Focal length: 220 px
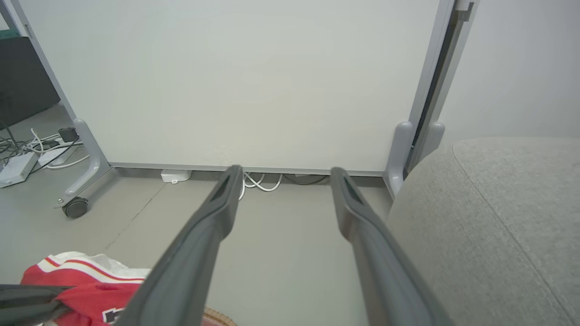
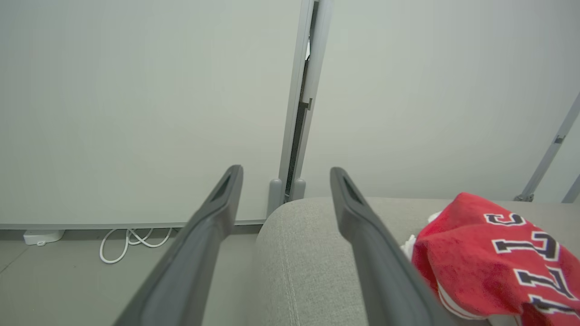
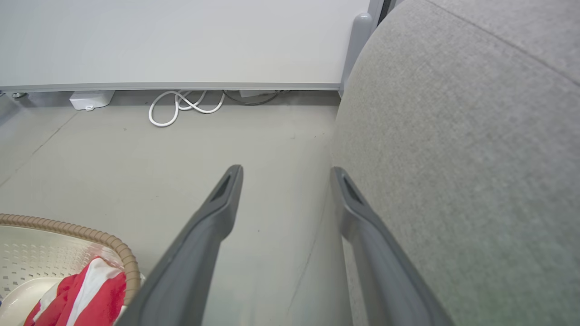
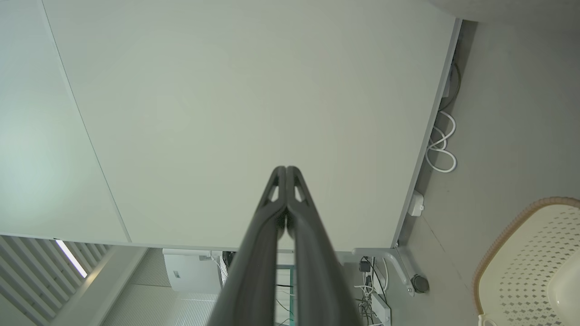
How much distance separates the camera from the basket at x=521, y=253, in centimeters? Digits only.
37
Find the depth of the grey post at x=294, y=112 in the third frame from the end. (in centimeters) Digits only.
64
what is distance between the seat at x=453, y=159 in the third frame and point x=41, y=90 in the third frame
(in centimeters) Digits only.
88
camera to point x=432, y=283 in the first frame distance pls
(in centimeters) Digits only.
23
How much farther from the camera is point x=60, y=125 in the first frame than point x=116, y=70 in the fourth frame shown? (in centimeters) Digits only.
61
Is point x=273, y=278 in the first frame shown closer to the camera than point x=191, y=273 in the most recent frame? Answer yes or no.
Yes.
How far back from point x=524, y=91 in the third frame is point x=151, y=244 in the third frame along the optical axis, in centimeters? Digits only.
28
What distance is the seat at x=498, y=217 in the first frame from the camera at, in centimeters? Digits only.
19
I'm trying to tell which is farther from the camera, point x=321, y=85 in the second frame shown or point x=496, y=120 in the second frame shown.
point x=496, y=120 in the second frame shown
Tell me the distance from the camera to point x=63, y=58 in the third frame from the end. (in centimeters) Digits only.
47
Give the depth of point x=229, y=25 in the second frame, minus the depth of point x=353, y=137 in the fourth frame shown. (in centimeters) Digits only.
-23
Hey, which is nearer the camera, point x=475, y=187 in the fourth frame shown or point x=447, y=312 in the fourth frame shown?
point x=475, y=187 in the fourth frame shown
